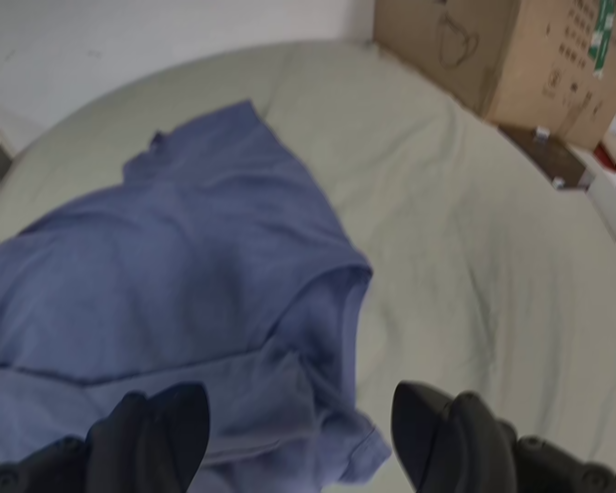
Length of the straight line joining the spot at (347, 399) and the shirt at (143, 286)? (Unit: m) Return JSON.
{"value_m": 0.189}

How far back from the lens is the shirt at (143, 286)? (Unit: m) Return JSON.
{"value_m": 0.196}

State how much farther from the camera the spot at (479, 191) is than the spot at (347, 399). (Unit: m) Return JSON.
{"value_m": 0.117}

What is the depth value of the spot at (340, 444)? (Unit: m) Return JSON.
{"value_m": 0.131}

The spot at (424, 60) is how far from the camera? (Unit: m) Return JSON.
{"value_m": 0.503}

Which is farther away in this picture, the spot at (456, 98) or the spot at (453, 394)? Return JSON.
{"value": "spot at (456, 98)"}

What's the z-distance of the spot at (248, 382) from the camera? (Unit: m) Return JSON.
{"value_m": 0.161}

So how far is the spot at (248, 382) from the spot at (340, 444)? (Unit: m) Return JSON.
{"value_m": 0.076}

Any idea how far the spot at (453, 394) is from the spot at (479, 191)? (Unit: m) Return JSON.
{"value_m": 0.230}

